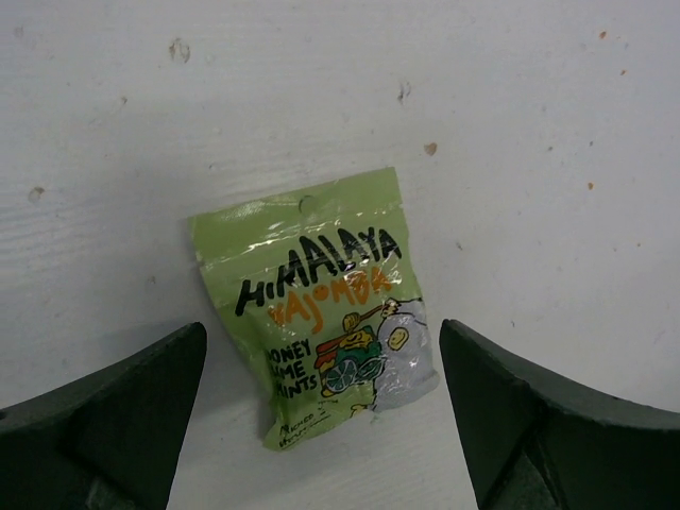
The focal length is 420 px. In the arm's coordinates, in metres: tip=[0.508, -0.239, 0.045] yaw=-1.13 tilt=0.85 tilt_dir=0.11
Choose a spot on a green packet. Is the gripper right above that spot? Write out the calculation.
Green packet: at (308, 271)
Where the gripper would land: (314, 320)
Offset right in the picture ≈ -0.001 m
Offset up in the picture ≈ 0.018 m
Picture right, in the arm's axes = (cos(yaw), sin(yaw)) = (cos(-1.13), sin(-1.13)) = (0.427, -0.904)
Picture up, in the arm's axes = (-sin(yaw), cos(yaw)) = (0.904, 0.427)
Move = offset right × picture right + offset up × picture up = -0.001 × (0.427, -0.904) + 0.018 × (0.904, 0.427) = (0.016, 0.009) m
Goal = tip + move = (0.508, -0.239) + (0.016, 0.009) = (0.524, -0.230) m
Distance to move = √(0.016² + 0.009²) = 0.018 m
Lined up (within 0.02 m)? 0.018 < 0.02, so yes
